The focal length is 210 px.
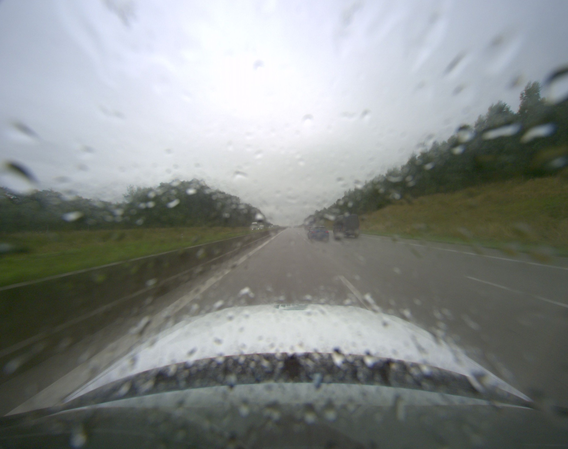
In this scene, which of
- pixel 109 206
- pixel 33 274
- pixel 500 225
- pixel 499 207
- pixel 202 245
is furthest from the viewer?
pixel 109 206

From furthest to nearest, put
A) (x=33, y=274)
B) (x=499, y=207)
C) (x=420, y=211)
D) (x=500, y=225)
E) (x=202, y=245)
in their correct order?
(x=420, y=211) → (x=499, y=207) → (x=500, y=225) → (x=202, y=245) → (x=33, y=274)

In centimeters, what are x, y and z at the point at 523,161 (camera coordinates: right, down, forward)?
(3355, -862, 3031)

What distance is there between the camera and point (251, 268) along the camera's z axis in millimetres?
7865

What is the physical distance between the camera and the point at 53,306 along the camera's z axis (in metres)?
2.72

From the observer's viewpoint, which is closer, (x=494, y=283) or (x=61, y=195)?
(x=494, y=283)

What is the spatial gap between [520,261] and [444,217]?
64.1ft

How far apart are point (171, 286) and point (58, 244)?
30820 mm

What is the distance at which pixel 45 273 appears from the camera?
2.83m

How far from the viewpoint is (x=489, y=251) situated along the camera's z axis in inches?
435

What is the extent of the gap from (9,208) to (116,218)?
1791cm

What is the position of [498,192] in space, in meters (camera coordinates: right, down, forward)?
(23.93, -3.45, 24.12)

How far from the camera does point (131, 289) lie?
4.02m

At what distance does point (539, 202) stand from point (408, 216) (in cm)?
1723

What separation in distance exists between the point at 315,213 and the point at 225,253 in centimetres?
5928

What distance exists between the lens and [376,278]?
5838 mm

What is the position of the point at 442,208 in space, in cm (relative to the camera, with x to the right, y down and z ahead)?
(2053, -188, 2827)

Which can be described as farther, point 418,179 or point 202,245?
point 418,179

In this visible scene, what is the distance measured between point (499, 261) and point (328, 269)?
271 inches

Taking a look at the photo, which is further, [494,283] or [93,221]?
[93,221]

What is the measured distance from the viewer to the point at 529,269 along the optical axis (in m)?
6.85

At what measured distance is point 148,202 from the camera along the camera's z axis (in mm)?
59044

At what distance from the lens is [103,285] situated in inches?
136
